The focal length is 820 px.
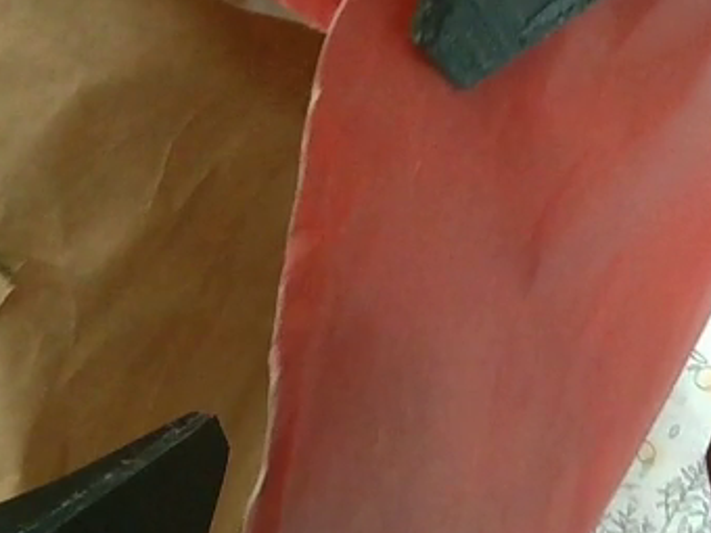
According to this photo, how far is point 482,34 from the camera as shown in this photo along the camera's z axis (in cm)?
9.8

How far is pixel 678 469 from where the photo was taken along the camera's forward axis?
303 mm

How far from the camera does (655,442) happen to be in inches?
12.23

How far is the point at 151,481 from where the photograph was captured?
4.76 inches

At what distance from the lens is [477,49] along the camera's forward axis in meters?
0.100

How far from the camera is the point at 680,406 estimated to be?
307 millimetres
